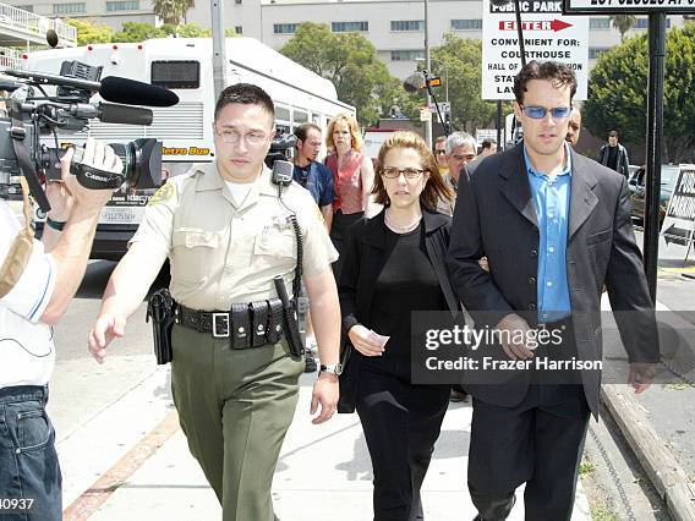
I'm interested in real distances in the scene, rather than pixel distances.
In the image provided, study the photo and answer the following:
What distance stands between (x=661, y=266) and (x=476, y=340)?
10970 mm

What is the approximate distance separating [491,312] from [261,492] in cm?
106

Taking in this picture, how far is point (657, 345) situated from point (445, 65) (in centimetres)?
7181

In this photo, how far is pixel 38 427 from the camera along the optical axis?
2.30m

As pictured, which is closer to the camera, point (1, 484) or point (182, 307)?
point (1, 484)

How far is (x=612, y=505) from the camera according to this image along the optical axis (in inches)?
167

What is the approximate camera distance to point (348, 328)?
3689mm

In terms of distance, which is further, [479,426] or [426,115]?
[426,115]

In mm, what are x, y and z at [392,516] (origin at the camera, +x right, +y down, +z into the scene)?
(180, 1035, 3511)

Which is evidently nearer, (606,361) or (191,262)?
(191,262)

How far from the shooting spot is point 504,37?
8.32 meters

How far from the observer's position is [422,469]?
12.4 ft

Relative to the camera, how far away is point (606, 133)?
55758 mm

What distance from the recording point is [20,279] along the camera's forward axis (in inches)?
85.8

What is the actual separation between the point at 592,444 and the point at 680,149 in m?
51.0

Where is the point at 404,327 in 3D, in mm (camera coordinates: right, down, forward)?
(242, 284, 3706)

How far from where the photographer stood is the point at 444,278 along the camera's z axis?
3699 millimetres

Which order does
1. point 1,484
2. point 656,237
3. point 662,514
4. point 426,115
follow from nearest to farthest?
point 1,484 → point 662,514 → point 656,237 → point 426,115

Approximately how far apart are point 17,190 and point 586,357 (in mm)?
2053

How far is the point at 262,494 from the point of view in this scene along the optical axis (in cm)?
299

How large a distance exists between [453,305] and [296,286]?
0.73 m

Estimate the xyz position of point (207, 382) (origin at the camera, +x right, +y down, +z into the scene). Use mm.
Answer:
(-498, 432, 3086)

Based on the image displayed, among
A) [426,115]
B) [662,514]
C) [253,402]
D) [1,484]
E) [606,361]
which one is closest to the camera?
[1,484]
